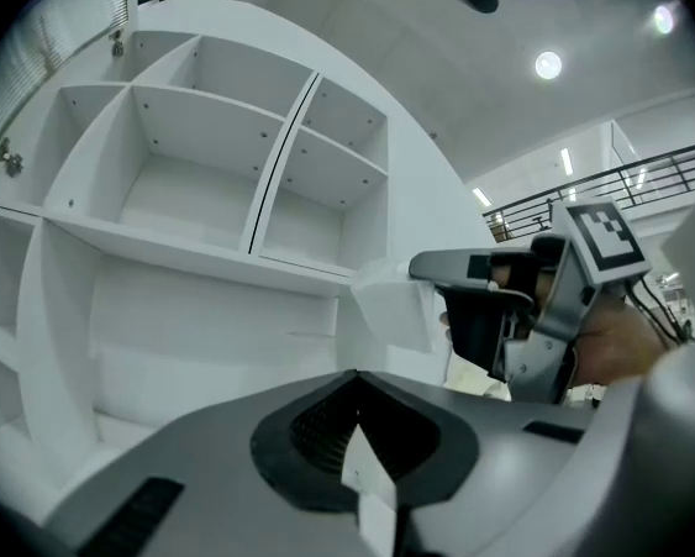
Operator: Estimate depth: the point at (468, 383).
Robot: Its depth is about 88 centimeters.
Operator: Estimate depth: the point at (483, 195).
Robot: Its depth is about 359 centimeters.
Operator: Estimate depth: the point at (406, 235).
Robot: Its depth is about 84 centimeters.
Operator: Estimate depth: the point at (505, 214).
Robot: Its depth is about 308 centimeters.
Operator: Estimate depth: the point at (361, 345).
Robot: Its depth is about 50 centimeters.
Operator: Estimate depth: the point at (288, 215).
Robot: Its depth is about 55 centimeters.
